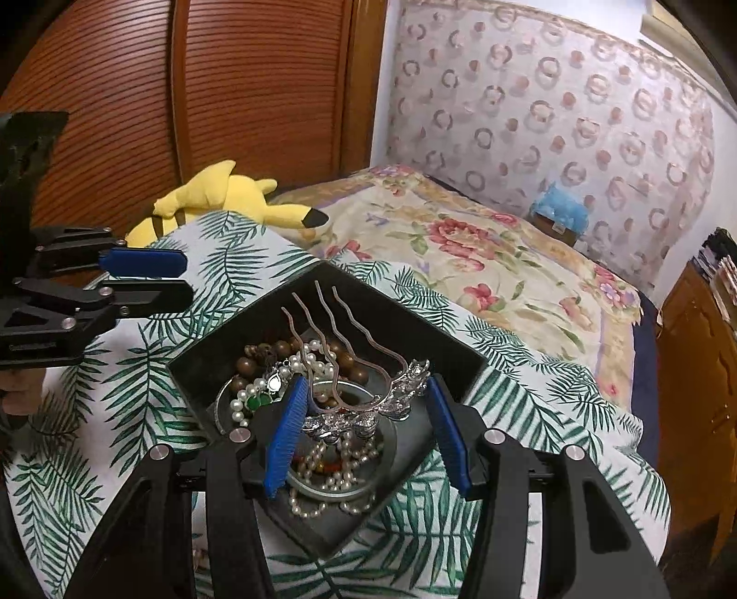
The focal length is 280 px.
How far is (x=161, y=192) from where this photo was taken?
0.682m

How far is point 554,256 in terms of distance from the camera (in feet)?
3.007

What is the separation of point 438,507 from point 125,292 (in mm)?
204

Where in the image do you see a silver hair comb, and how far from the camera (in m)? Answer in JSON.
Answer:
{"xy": [359, 415], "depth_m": 0.120}

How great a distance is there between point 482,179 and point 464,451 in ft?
6.541

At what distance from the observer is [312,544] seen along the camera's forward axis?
0.379ft

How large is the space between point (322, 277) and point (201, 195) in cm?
53.6

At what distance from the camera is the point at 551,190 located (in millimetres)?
1399

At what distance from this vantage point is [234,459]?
0.209ft

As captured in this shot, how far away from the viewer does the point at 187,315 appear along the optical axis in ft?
0.740

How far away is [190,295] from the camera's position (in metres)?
0.127

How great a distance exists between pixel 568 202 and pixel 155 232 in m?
1.979

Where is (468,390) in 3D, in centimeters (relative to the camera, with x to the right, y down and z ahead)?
(5.0, 3.9, 12.9)

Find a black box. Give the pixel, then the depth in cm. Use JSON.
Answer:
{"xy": [198, 383], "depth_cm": 15.0}

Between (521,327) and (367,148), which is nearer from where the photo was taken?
(521,327)

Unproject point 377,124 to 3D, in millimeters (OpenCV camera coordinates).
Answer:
(85, -1482, 1911)

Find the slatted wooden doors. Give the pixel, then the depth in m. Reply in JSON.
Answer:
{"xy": [231, 92], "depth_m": 0.634}

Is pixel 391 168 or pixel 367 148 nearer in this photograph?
pixel 391 168

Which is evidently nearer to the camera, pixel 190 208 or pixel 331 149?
pixel 190 208

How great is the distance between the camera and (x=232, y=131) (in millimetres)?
733
